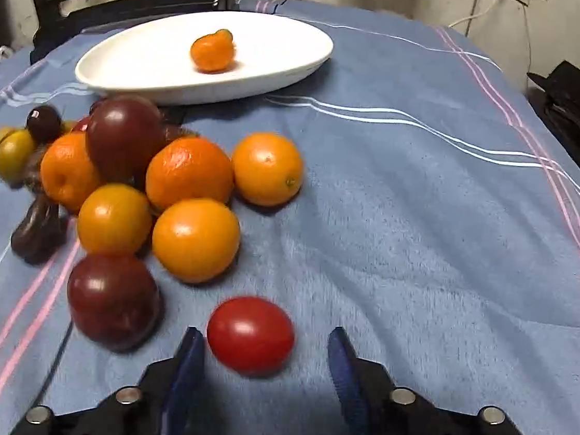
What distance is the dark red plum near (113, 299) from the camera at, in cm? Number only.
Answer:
10.1
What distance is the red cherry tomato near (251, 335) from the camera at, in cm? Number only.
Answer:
10.3
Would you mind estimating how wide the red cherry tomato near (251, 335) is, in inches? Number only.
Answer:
1.2
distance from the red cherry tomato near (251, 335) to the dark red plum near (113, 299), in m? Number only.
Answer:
0.049
